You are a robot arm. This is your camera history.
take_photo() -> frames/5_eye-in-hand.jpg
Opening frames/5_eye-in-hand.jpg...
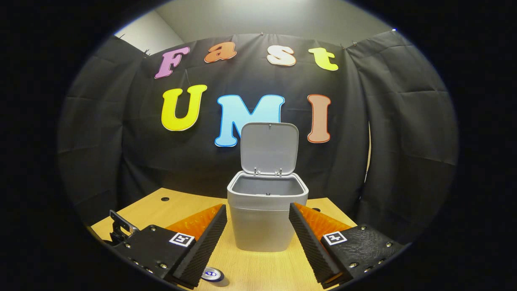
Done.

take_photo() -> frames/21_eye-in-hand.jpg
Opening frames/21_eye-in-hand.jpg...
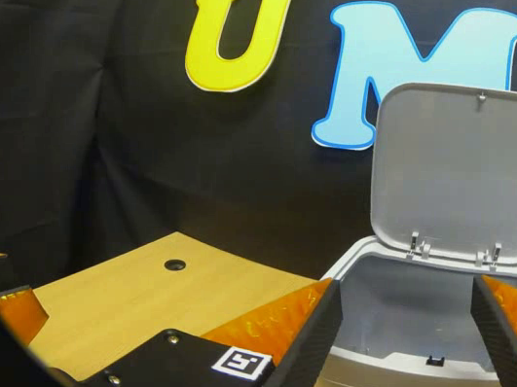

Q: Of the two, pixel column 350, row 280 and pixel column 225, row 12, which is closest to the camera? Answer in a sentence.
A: Pretty sure it's pixel column 350, row 280.
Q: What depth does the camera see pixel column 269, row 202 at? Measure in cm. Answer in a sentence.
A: Its depth is about 65.4 cm.
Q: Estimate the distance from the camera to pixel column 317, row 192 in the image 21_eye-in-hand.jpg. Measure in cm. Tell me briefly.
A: Close to 57.5 cm.
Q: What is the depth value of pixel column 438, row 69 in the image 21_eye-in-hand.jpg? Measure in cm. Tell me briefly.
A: Close to 37.4 cm.
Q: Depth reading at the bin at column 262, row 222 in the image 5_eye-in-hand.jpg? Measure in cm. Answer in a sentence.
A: The bin at column 262, row 222 in the image 5_eye-in-hand.jpg sits about 26.9 cm away.
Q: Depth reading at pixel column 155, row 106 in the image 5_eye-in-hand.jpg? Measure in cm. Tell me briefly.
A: Roughly 63.9 cm from the viewpoint.
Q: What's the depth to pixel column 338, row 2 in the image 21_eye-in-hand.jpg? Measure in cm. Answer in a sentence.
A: It's 45.9 cm away.
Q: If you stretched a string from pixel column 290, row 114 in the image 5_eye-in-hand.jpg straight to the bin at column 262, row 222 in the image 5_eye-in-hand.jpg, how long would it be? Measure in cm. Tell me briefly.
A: Approximately 56.7 cm.
